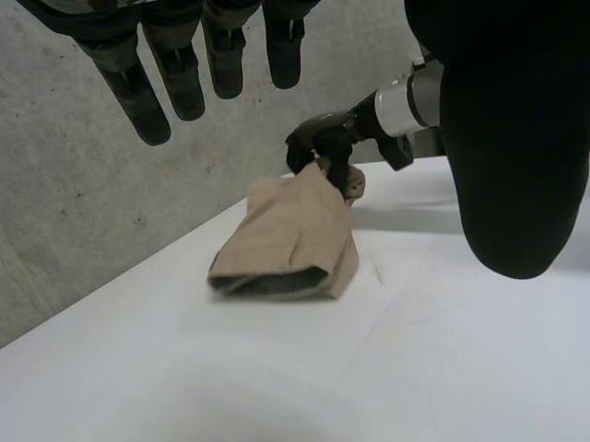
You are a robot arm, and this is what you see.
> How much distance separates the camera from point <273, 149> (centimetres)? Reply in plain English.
Measured from the camera, point <273, 149> is 99.8 centimetres away.
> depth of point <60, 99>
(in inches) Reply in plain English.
In this image, the depth of point <60, 99> is roughly 24.3 inches.
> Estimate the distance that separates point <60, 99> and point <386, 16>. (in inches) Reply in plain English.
The actual distance between point <60, 99> and point <386, 16> is close to 50.4 inches.
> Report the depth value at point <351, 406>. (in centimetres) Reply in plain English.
From the lens, point <351, 406> is about 27.6 centimetres away.
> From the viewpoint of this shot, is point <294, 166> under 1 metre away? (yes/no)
yes
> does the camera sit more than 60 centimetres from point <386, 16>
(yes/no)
yes
